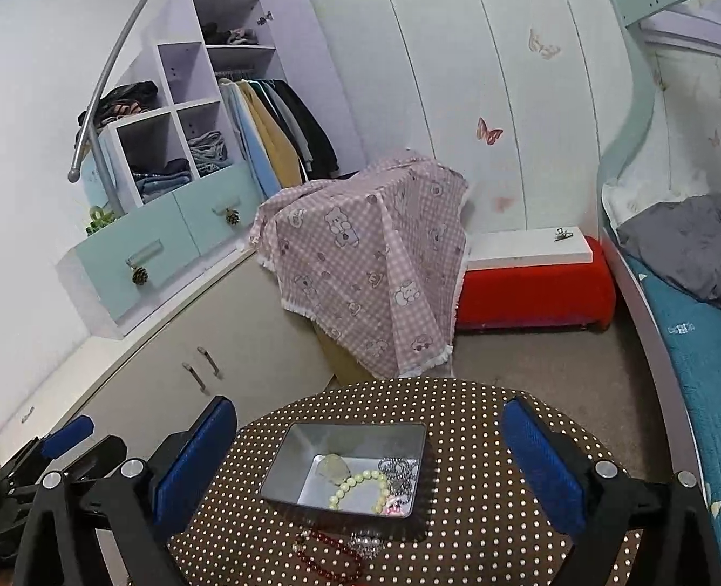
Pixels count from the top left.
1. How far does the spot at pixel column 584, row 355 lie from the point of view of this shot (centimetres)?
Approx. 112.9 centimetres
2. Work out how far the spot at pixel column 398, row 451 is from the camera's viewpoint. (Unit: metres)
Approx. 0.304 metres
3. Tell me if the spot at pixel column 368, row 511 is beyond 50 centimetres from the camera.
No
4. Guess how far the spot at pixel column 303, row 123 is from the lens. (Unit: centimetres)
Approx. 132.2 centimetres
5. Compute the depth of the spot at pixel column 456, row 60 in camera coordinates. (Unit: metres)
Approx. 1.143 metres
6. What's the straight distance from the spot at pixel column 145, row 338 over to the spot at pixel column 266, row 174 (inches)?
Approx. 29.3 inches
